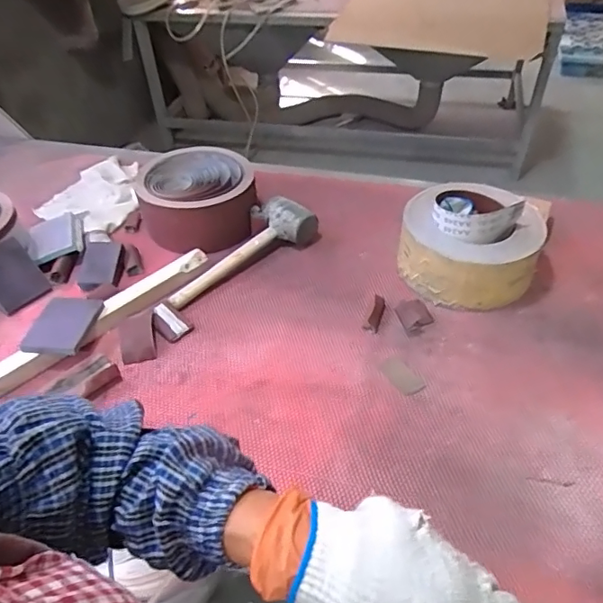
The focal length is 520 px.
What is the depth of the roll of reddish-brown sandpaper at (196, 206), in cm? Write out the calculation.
Edge pixels: (138, 199), (257, 199)
Physical size ≈ 26.9 cm
Size in the image = 257 - 138 = 119 px
Depth = focal length * physical size / size in the image = 520 * 26.9 / 119 = 117.5 cm
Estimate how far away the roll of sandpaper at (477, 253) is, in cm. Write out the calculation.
Edge pixels: (398, 242), (546, 242)
Physical size ≈ 28.8 cm
Size in the image = 546 - 398 = 148 px
Depth = focal length * physical size / size in the image = 520 * 28.8 / 148 = 101.2 cm
